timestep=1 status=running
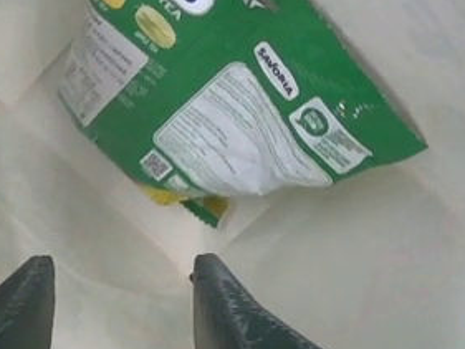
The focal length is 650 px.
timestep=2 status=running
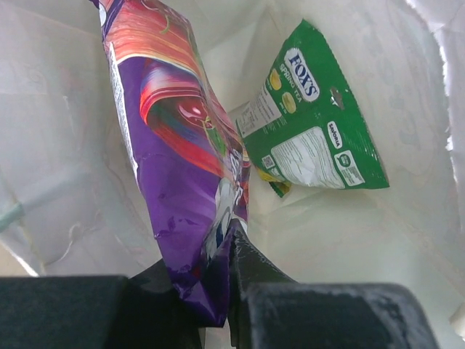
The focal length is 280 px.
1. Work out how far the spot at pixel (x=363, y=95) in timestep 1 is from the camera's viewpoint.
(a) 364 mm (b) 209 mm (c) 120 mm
b
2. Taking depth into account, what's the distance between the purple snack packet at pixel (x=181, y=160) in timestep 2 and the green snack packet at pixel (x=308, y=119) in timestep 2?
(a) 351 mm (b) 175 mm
b
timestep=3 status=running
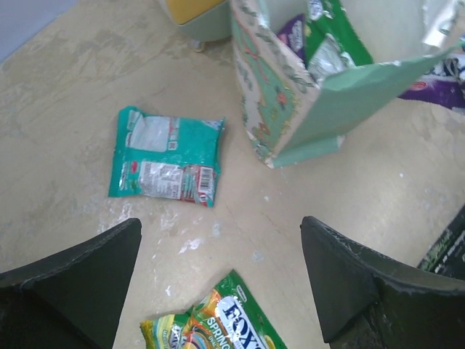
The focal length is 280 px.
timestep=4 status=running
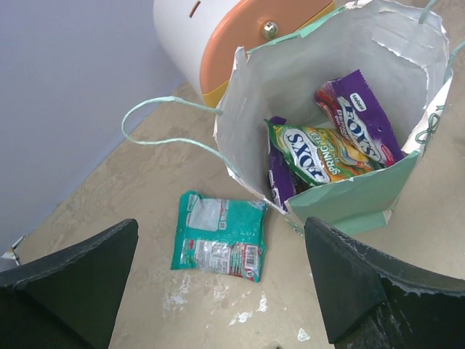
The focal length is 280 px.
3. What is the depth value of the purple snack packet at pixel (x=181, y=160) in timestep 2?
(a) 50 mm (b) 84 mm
b
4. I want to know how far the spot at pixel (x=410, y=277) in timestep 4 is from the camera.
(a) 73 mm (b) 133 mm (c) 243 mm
a
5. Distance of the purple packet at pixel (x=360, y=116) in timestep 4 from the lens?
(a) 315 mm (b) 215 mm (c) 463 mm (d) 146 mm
a
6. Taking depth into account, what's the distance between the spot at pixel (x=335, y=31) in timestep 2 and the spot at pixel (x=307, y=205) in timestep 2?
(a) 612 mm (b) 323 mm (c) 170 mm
c
